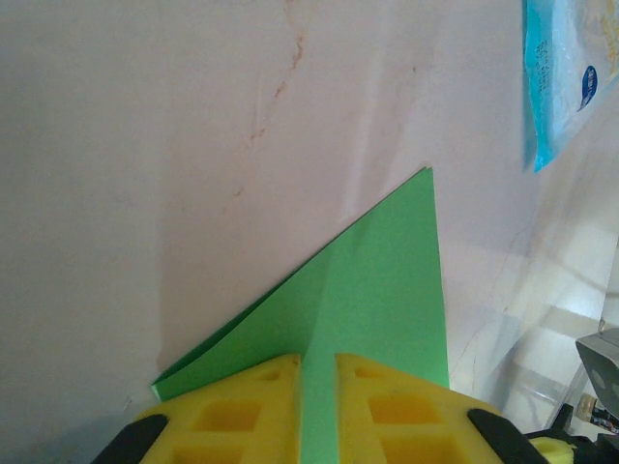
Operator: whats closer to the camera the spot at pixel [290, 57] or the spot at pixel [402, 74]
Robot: The spot at pixel [290, 57] is nearer the lens.
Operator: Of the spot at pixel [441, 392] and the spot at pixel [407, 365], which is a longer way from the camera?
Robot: the spot at pixel [407, 365]
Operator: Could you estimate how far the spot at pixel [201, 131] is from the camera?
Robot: The spot at pixel [201, 131] sits about 0.065 m away.
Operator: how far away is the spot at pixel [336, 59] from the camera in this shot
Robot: The spot at pixel [336, 59] sits about 0.083 m away.
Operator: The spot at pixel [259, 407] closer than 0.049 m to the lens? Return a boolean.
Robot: False
